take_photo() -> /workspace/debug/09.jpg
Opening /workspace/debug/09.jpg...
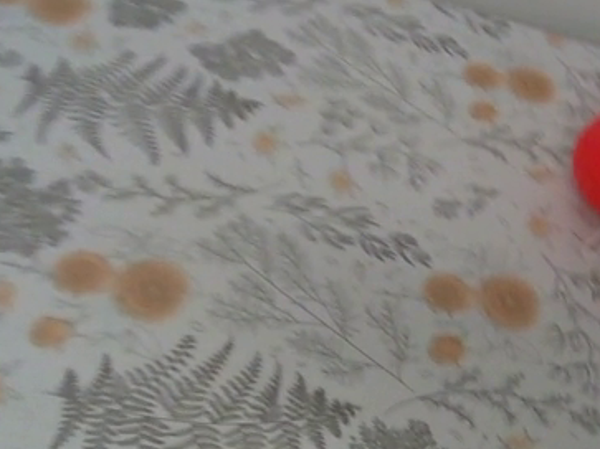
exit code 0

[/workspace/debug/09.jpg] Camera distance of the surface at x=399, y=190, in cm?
44.0 cm

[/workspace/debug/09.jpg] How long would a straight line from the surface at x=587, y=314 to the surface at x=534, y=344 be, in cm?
4.6 cm

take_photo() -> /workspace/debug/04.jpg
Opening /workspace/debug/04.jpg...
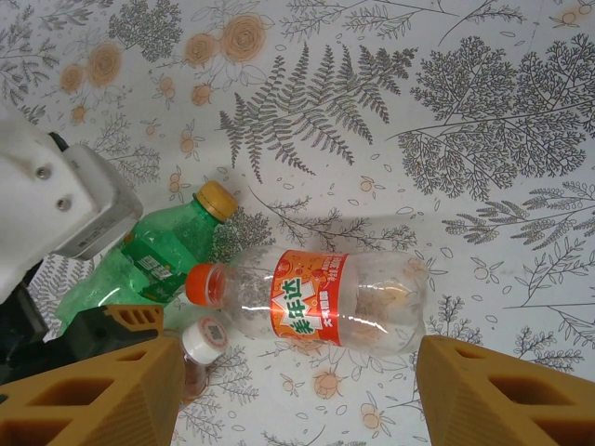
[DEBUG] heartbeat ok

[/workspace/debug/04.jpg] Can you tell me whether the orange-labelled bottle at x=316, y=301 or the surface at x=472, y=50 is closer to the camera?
The orange-labelled bottle at x=316, y=301

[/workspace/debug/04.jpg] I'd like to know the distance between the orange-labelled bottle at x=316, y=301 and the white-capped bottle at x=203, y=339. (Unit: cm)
9.5 cm

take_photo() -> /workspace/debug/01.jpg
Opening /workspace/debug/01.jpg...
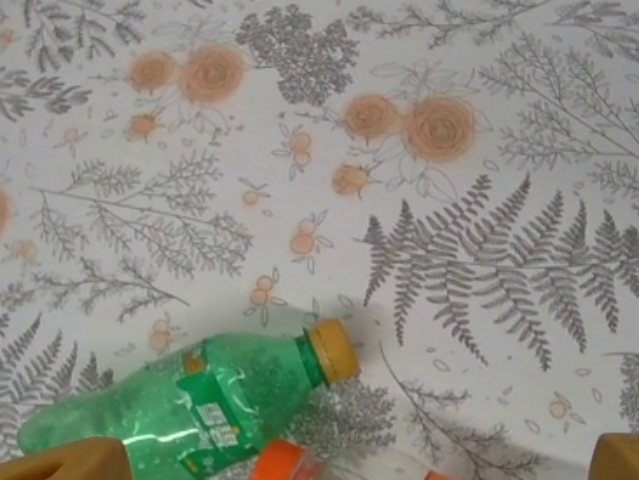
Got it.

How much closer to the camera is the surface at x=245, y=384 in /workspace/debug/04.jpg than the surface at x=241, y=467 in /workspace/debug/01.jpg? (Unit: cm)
6.7 cm

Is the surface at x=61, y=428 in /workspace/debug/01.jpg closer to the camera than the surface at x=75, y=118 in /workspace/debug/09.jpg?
Yes

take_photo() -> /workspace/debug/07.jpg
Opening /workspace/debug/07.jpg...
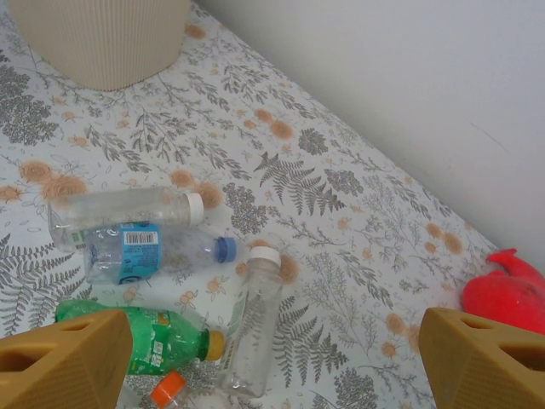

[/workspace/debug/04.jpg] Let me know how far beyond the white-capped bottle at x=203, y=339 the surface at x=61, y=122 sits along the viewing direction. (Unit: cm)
10.8 cm

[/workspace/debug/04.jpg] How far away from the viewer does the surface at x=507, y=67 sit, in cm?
23.3 cm

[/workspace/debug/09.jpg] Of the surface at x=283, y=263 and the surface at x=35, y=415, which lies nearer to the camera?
The surface at x=35, y=415

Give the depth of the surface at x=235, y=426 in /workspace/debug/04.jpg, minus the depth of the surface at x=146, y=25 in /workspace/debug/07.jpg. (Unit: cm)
-15.9 cm

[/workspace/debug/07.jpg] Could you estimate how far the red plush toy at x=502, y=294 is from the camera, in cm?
45.9 cm

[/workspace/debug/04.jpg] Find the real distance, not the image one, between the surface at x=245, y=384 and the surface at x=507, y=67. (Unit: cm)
29.1 cm

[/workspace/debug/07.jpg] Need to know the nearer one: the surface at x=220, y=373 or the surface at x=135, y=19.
The surface at x=220, y=373

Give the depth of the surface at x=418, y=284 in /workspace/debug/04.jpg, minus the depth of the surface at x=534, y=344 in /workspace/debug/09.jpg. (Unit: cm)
-16.8 cm

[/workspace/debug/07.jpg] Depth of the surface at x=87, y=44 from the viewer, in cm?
42.8 cm

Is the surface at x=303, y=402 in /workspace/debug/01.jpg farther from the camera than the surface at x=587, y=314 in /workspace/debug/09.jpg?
No

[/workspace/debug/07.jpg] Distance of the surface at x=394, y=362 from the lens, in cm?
43.8 cm

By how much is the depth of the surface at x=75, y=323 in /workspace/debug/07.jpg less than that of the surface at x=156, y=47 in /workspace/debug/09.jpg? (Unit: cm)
41.8 cm

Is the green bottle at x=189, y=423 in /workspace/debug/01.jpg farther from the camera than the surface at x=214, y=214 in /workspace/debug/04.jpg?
Yes

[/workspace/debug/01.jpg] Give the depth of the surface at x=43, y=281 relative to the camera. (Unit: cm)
41.5 cm

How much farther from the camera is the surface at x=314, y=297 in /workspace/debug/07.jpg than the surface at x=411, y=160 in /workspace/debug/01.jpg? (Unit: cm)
6.9 cm

